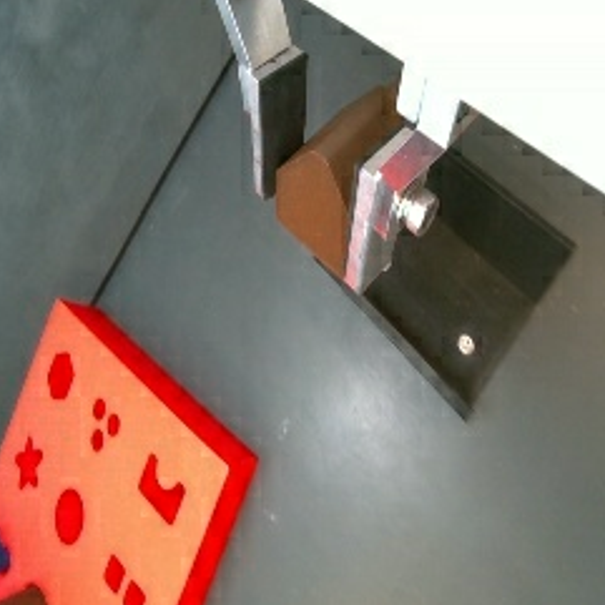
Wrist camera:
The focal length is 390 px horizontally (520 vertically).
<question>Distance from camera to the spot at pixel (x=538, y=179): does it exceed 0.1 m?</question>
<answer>yes</answer>
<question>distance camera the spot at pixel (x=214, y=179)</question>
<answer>approx. 0.391 m</answer>
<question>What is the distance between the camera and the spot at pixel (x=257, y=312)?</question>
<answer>approx. 0.356 m</answer>
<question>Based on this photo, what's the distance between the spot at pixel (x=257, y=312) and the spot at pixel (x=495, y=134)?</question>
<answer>approx. 0.222 m</answer>
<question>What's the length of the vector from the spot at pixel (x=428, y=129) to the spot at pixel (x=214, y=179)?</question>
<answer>approx. 0.317 m</answer>
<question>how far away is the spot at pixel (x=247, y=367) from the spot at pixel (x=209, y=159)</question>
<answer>approx. 0.165 m</answer>
